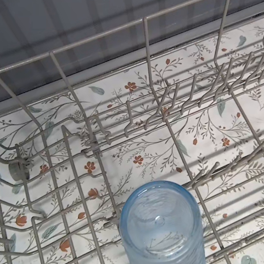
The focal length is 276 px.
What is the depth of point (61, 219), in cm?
39.3
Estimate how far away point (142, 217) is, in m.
0.219
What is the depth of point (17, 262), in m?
0.374
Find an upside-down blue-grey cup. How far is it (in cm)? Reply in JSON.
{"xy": [164, 251], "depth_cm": 20.5}
